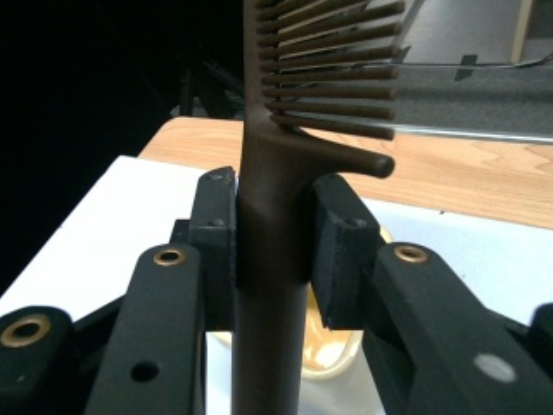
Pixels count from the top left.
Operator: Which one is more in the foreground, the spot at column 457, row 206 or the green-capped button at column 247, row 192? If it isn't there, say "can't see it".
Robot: can't see it
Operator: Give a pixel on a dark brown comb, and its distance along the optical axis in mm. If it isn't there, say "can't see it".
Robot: column 282, row 215, 90 millimetres
